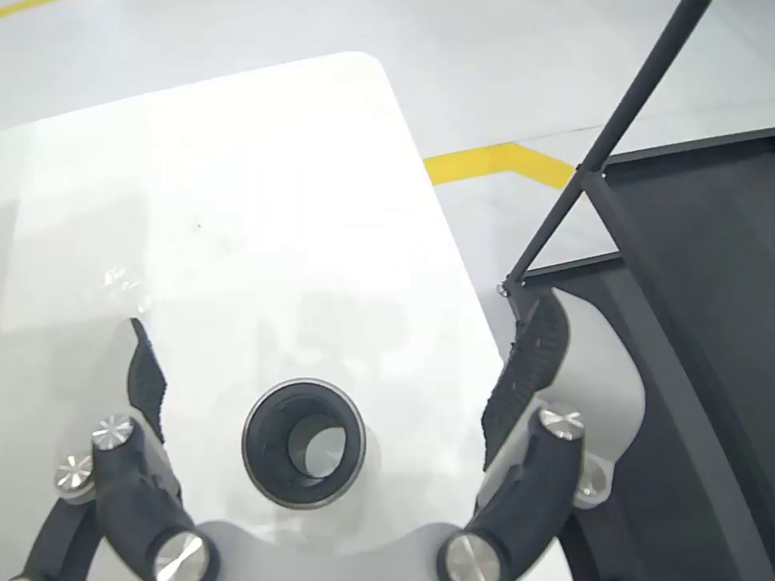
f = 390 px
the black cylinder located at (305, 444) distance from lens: 210 mm
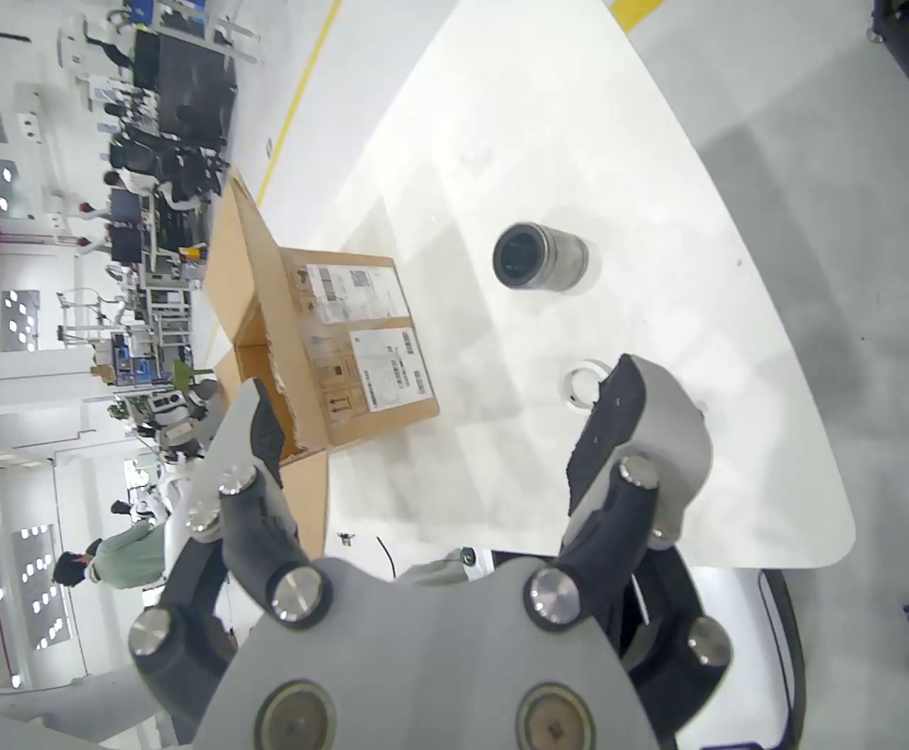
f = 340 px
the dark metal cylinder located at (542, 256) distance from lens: 246 mm
